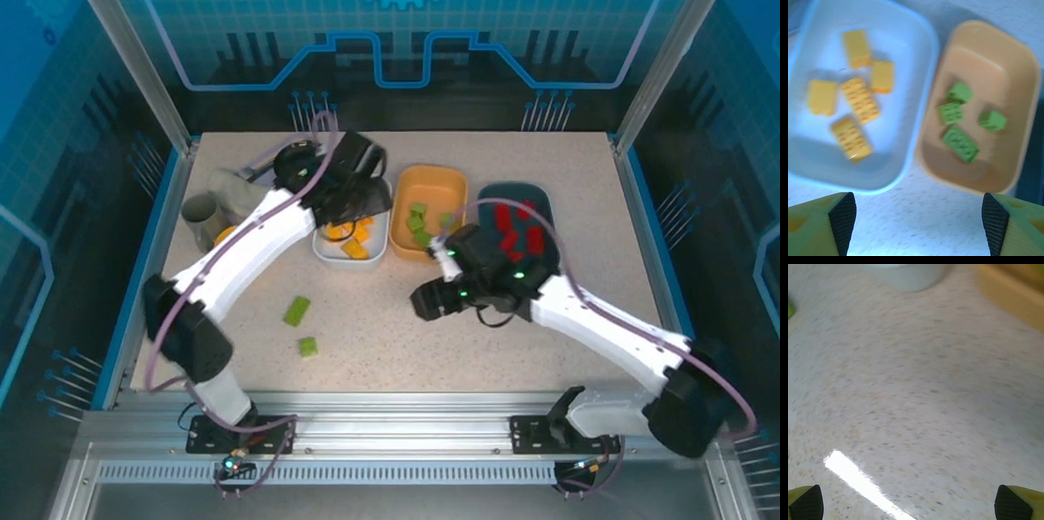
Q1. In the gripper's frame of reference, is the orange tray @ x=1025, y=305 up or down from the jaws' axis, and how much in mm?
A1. 65 up

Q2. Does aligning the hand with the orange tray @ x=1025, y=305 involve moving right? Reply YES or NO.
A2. YES

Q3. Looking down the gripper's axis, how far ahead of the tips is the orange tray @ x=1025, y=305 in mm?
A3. 137

